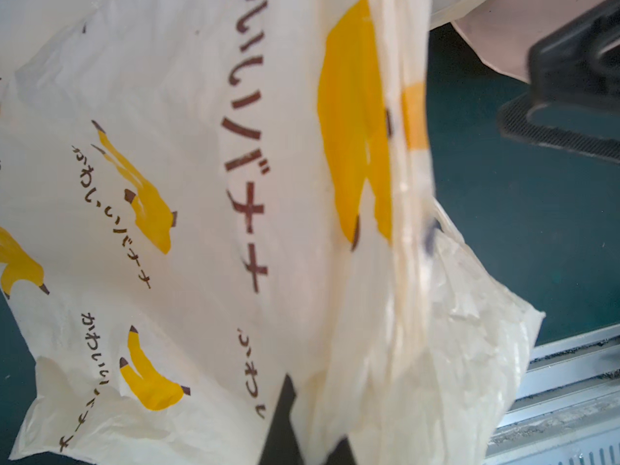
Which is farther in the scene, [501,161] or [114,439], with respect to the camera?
[501,161]

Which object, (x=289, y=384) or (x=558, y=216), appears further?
(x=558, y=216)

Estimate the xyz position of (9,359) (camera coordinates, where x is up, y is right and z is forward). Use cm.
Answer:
(-9.6, -24.5, 27.2)

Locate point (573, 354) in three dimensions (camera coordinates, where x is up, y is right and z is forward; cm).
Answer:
(-11.0, 25.7, 33.7)

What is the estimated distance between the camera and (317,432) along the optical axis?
73 millimetres

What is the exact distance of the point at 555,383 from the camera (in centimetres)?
33.5

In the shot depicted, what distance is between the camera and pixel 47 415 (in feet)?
0.67

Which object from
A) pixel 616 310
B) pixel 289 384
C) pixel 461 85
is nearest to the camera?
pixel 289 384

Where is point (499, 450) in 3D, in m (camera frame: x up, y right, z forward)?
(-0.188, 0.176, 0.327)

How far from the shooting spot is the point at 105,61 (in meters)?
0.11

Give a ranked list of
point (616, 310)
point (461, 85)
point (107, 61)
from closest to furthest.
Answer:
point (107, 61) → point (461, 85) → point (616, 310)

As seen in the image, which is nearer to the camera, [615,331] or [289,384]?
[289,384]

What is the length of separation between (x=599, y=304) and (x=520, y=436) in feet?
0.47

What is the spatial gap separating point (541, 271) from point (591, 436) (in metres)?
0.15

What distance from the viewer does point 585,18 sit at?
0.10m

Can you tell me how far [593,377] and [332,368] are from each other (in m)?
0.39

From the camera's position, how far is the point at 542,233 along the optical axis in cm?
33.0

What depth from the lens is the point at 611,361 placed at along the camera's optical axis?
34.2 centimetres

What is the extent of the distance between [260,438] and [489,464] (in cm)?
29.0

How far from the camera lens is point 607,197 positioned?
33.8 cm

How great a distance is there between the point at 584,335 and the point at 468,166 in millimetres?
194

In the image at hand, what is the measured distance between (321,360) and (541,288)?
0.33 metres

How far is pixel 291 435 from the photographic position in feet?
0.23
